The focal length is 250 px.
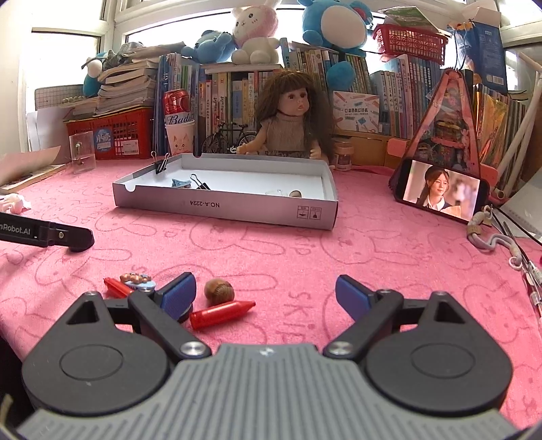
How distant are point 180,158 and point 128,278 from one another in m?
0.388

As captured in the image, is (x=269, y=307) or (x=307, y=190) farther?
(x=307, y=190)

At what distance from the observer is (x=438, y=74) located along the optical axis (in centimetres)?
49.1

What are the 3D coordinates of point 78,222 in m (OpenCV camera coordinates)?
(-0.255, 0.009, 0.270)

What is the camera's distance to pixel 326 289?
0.193m

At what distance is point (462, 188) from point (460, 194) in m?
0.011

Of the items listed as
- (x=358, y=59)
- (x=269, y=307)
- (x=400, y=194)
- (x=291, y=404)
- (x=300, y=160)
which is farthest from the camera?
(x=358, y=59)

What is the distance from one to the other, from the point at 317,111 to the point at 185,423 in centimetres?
56.0

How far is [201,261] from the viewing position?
220mm

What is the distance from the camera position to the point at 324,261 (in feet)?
0.750

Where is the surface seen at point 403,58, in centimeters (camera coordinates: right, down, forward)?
(35.0, -41.0, 49.2)

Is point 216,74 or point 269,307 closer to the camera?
point 269,307

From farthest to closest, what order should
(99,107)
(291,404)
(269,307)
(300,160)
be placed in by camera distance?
(99,107), (300,160), (269,307), (291,404)

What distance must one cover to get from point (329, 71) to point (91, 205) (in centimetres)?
59.3

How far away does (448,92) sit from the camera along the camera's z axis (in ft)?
1.003

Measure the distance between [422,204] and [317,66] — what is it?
1.490 ft

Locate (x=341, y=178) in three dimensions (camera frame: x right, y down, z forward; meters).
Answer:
(0.150, -0.077, 0.501)

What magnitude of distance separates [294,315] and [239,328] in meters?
0.040

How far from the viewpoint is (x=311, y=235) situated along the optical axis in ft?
0.896

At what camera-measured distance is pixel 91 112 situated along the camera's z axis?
0.624 metres

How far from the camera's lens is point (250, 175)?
18.55 inches

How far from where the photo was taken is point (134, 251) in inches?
8.81

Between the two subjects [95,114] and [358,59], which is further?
[95,114]
